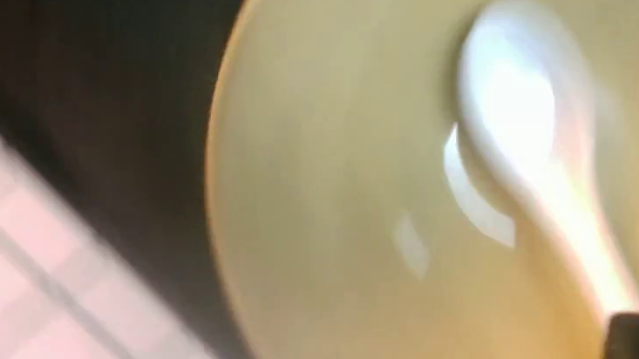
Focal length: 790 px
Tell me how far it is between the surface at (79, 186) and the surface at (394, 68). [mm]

129

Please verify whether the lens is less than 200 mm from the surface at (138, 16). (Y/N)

N

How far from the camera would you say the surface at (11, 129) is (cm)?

31.1

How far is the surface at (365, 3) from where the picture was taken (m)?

0.255

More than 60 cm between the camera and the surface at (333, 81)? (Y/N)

N

